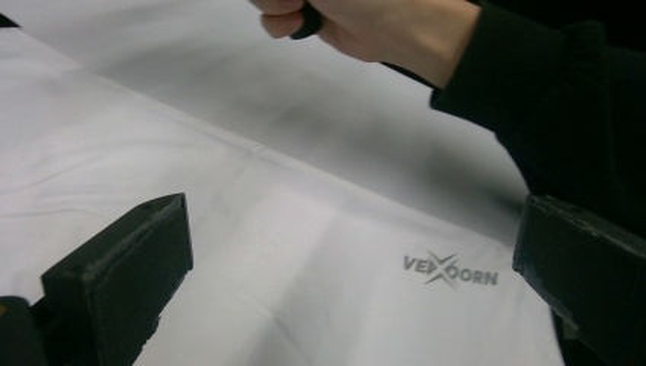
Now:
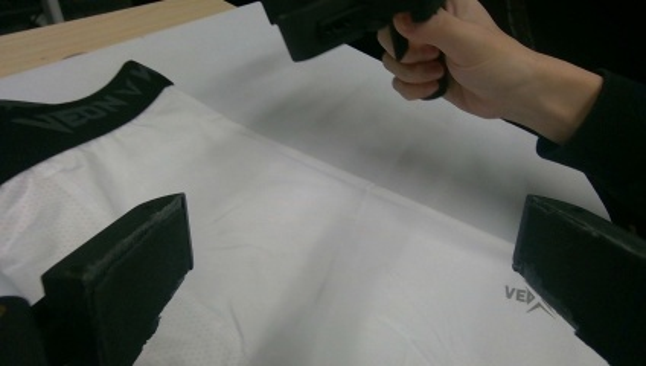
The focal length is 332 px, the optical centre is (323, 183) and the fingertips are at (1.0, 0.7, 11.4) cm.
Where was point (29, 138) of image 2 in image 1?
out of view
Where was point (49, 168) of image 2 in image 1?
out of view
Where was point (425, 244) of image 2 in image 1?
[315, 211]
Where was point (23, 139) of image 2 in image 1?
out of view
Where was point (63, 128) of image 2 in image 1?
out of view
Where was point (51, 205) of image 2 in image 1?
out of view
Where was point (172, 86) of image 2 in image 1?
[16, 28]
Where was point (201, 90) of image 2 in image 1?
[48, 32]
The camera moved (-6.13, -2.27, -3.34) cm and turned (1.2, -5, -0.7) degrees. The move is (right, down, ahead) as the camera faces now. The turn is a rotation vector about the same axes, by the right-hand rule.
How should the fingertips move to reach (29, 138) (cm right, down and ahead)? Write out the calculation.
Match in image 1: out of view, so can't triangulate
Depth by eye ~ 17.6 cm
Right of the camera = (x - centre x) * depth / focal length = (29 - 323) * 17.6 / 332 = -15.6 cm
Down from the camera = (y - centre y) * depth / focal length = (138 - 183) * 17.6 / 332 = -2.4 cm
From the fingertips = (right, down, depth) - fingertips = (-15.6, -2.4, 17.6) - (1.0, 0.7, 11.4) = (-16.6, -3.1, 6.2) cm
Between the fingers? no
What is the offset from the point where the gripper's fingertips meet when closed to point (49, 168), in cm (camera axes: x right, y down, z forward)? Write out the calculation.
Match in image 1: out of view, so can't triangulate
Depth by eye ~ 17.4 cm
Right of the camera = (x - centre x) * depth / focal length = (49 - 323) * 17.4 / 332 = -14.4 cm
Down from the camera = (y - centre y) * depth / focal length = (168 - 183) * 17.4 / 332 = -0.8 cm
From the fingertips = (right, down, depth) - fingertips = (-14.4, -0.8, 17.4) - (1.0, 0.7, 11.4) = (-15.4, -1.5, 6.0) cm
Between the fingers? no
